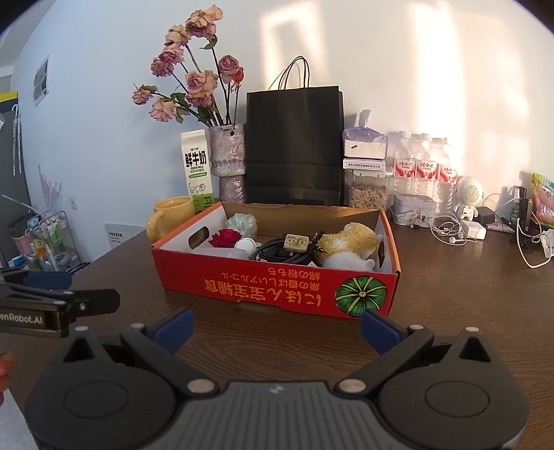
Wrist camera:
1. Can you tell me which is farther away, pixel 398,185 or pixel 429,407?
Between pixel 398,185 and pixel 429,407, the object deeper in the scene is pixel 398,185.
2. How far back from the lens is pixel 346,136? [centimeters]
The camera sees pixel 346,136 at a depth of 53.0 centimetres.
3. closest to cam between pixel 279,426 and pixel 180,99?
In the depth comparison of pixel 279,426 and pixel 180,99, the closer one is pixel 279,426.
4. Please identify which of pixel 344,201 and pixel 287,254 is nearest the camera.
Between pixel 344,201 and pixel 287,254, the one more in the foreground is pixel 287,254.
5. For the log: distance between pixel 346,136 and pixel 398,185? [centimeters]
In the real scene, pixel 346,136 and pixel 398,185 are separated by 20.5 centimetres, point to point.
6. distance pixel 279,426 and pixel 429,407
[centimeters]
The actual distance between pixel 279,426 and pixel 429,407 is close to 3.4 centimetres.
7. How far is pixel 344,201 away from pixel 287,254? [centimeters]
As the crow flies, pixel 344,201 to pixel 287,254 is 35.2 centimetres.
